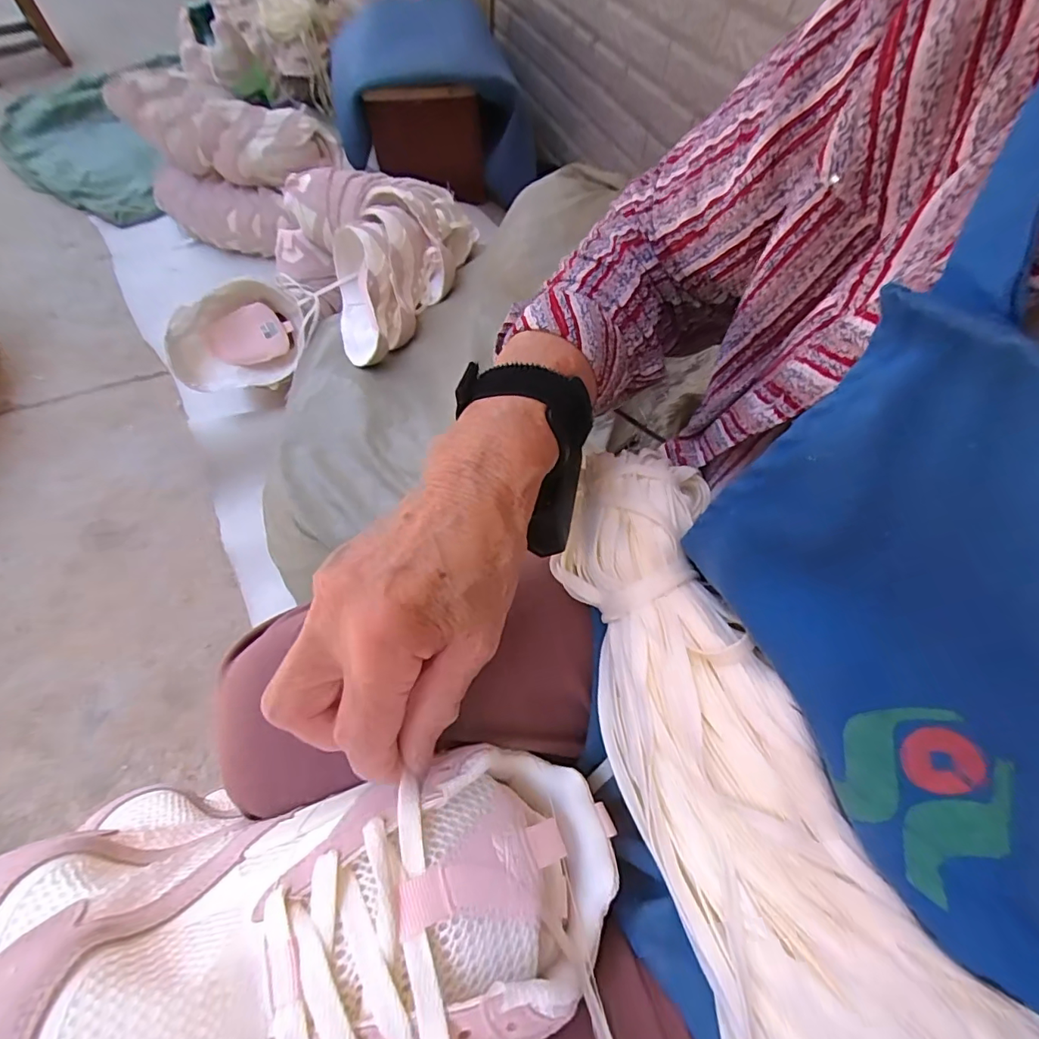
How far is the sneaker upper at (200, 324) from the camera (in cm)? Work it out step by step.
Edges: (164, 338), (303, 338)
Real span ≈ 21.6 cm
Apparent span = 303 − 164 = 139 px
Focal length ≈ 510 px
Distance = focal length × real span ÷ apparent span = 510 × 21.6 ÷ 139 = 79.3 cm
